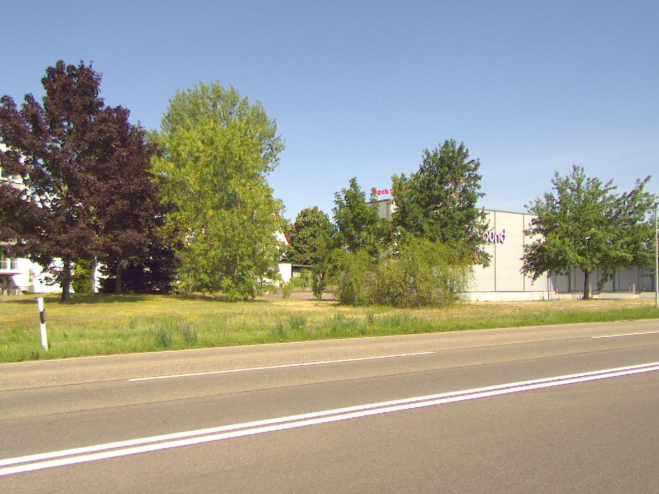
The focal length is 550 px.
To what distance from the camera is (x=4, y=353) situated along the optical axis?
363 inches

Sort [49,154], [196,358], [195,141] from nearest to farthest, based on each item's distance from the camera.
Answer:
[196,358], [49,154], [195,141]

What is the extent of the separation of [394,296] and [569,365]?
50.2 ft

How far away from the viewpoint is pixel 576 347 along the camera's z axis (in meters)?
11.2

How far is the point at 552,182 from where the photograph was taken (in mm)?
39153

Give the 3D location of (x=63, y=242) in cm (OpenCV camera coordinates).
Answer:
(-1100, -21, 2155)

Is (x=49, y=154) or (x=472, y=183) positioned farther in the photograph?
(x=472, y=183)

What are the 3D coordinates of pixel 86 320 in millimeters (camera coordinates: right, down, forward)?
(-7654, 2230, 16472)

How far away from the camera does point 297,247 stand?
260 feet

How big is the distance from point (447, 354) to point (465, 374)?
231 cm

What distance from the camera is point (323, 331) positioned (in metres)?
13.8

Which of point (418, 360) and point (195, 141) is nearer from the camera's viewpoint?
point (418, 360)

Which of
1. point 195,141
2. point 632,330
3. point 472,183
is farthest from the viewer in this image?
point 472,183

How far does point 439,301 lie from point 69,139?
16.8 m

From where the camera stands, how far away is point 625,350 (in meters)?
10.8

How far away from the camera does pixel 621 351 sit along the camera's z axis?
10.6 meters

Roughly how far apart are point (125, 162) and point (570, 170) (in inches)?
1179

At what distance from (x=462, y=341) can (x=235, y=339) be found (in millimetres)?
4903

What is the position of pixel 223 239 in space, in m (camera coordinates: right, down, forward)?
(-5.10, -0.33, 25.94)

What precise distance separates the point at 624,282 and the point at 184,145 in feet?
231

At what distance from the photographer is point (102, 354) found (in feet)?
31.0

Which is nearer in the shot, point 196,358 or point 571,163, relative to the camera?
point 196,358

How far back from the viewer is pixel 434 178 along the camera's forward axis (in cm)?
3247
